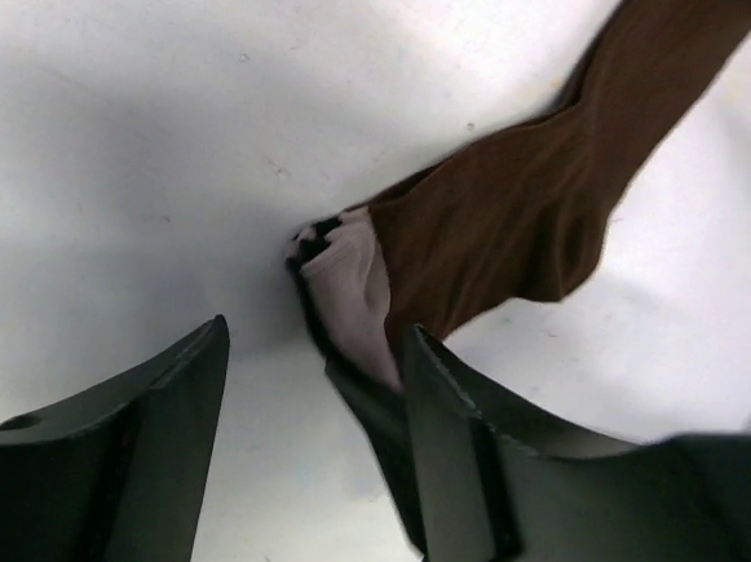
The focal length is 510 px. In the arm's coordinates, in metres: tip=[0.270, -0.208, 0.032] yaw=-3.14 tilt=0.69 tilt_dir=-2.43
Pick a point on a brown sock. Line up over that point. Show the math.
Brown sock: at (499, 224)
Spot straight below the gripper: (275, 295)
Error right in the image ≈ 0.095 m
Error up in the image ≈ 0.010 m
Image right, in the arm's axes = (cos(yaw), sin(yaw)) = (cos(-3.14), sin(-3.14)) = (-1.000, -0.002)
Image up, in the arm's axes = (-sin(yaw), cos(yaw)) = (0.002, -1.000)
Move = error right · image right + error up · image up = 0.095 · (-1.000, -0.002) + 0.010 · (0.002, -1.000) = (-0.095, -0.010) m
New position = tip + move = (0.270, -0.208) + (-0.095, -0.010) = (0.175, -0.218) m
Distance to move = √((-0.095)² + (-0.010)²) = 0.096 m
Lined up before moving (within 0.02 m)? 0.096 ≥ 0.02, so no
